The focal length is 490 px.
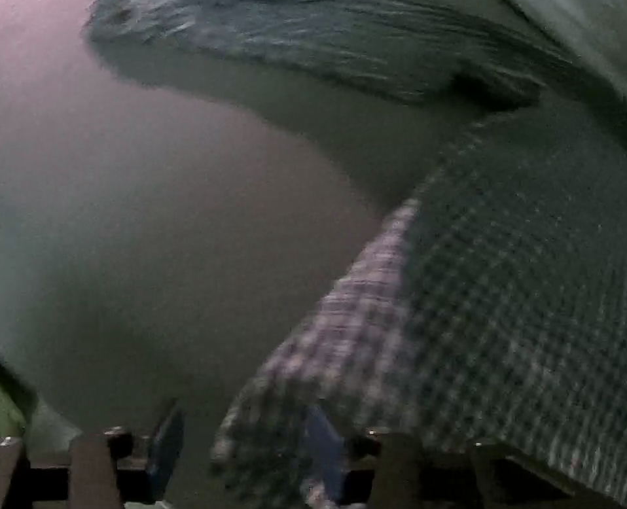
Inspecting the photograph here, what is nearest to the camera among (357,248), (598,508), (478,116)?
(598,508)

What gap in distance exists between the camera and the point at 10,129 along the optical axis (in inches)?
8.64

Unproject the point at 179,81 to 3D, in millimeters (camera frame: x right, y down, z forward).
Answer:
(-76, -103, 268)

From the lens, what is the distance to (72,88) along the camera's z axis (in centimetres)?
24.4

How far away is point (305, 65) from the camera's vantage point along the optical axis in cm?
30.6

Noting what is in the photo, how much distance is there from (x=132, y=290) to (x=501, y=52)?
1.309ft

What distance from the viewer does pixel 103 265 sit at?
0.198 metres

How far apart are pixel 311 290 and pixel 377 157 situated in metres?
0.102

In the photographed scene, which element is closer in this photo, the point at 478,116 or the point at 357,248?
the point at 357,248

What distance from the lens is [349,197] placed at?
257mm

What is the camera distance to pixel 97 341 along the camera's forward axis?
18.1 cm

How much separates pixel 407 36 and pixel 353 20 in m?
0.046

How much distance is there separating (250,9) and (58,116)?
0.562 ft

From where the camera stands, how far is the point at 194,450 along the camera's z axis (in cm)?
17.2

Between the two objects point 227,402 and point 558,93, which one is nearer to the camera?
point 227,402

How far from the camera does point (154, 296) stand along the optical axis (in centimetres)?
19.8

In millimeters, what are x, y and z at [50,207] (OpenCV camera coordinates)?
(-121, -24, 204)
